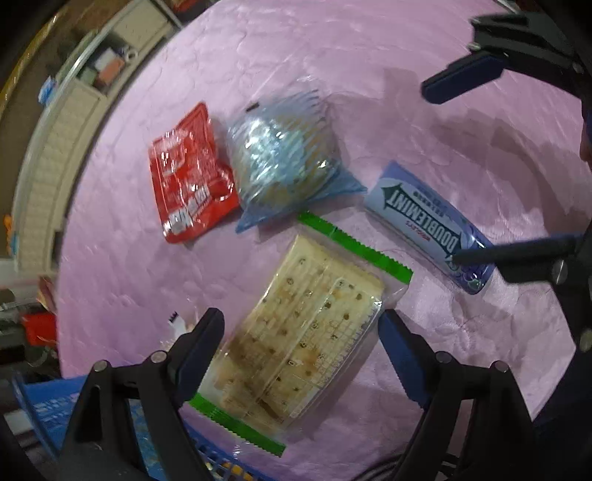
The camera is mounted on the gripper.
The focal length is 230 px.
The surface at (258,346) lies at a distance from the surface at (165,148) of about 12.6 cm.
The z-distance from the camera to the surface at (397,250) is 9.6 cm.
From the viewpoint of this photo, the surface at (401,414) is 9.4 cm away.
